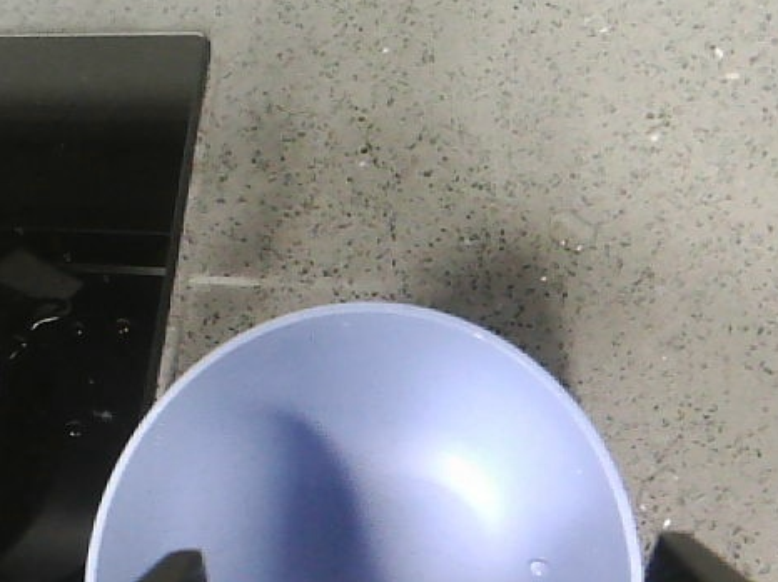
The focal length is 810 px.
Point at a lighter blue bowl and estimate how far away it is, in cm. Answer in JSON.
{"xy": [399, 501], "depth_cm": 28.0}
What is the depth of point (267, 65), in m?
0.340
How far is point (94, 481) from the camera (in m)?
0.306
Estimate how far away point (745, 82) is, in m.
0.305
